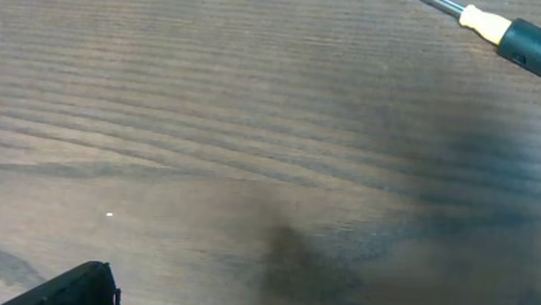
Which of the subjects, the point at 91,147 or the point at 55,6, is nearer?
the point at 91,147

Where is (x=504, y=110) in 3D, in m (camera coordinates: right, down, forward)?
(0.104, -0.018, 0.184)

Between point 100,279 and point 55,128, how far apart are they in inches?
6.72

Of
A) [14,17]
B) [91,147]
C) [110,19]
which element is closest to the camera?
[91,147]

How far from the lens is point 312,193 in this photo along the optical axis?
7.59 inches

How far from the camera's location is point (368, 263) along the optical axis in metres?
0.174

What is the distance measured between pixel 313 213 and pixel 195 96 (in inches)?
3.48

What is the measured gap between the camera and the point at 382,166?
0.189 metres

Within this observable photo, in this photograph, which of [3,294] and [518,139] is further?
[3,294]

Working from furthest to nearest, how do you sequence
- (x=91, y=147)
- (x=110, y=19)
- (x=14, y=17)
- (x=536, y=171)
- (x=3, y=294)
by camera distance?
1. (x=14, y=17)
2. (x=110, y=19)
3. (x=91, y=147)
4. (x=3, y=294)
5. (x=536, y=171)

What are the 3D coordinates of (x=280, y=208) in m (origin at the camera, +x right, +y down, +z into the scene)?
(0.005, 0.024, 0.194)

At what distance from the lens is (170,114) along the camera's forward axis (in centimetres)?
23.1

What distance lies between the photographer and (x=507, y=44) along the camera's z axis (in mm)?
187

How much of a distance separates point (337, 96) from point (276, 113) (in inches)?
1.18

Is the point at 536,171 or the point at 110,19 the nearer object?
the point at 536,171

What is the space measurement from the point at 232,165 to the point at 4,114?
13.6 centimetres

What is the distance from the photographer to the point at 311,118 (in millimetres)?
209

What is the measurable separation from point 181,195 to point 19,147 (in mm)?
97

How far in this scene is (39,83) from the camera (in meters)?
0.264

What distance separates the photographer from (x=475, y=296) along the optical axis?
0.158 meters

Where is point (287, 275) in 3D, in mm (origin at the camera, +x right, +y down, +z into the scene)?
(8, 49, 181)

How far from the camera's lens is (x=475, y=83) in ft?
0.636

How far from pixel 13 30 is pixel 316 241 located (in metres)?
0.230
